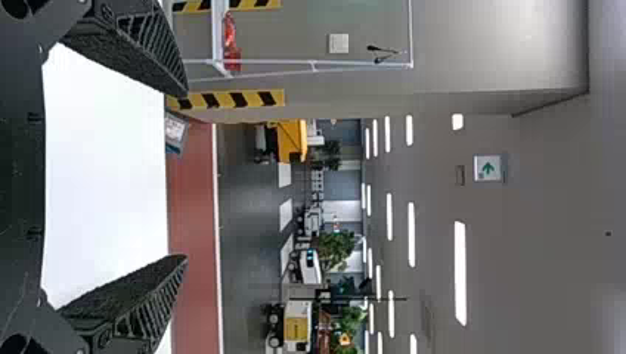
Measured from the camera, the closer of the point at x=582, y=335 and the point at x=462, y=192 is the point at x=582, y=335.
Measured from the camera, the closer of the point at x=442, y=39 and the point at x=459, y=137 is the point at x=442, y=39.
Measured from the camera, the closer of the point at x=465, y=219 and the point at x=180, y=21 is the point at x=180, y=21.
The point at x=521, y=241 and the point at x=465, y=219 sit about 3.8 ft from each other.
From the point at x=462, y=192 to the point at x=459, y=137 it is 2.2 ft.
